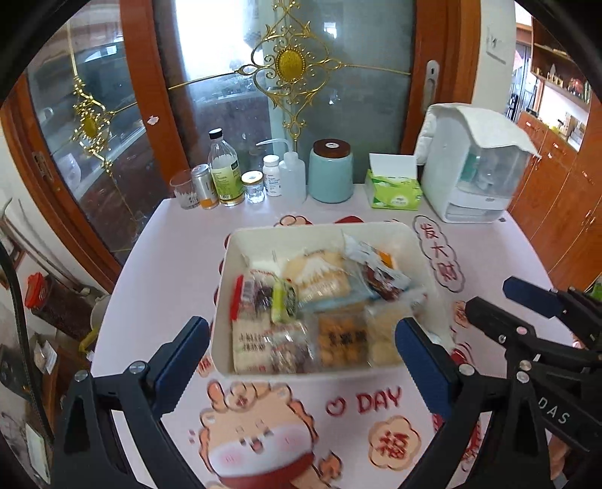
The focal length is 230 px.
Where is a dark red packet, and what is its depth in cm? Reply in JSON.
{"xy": [383, 284], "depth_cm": 34.8}
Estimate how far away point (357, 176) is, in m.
0.633
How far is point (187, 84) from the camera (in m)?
0.391
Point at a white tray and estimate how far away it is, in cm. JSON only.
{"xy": [225, 263], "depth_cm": 33.9}
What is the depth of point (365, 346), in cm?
28.7
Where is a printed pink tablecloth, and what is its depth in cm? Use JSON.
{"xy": [286, 414], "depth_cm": 27.0}
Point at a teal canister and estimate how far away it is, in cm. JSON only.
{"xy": [330, 172], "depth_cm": 48.6}
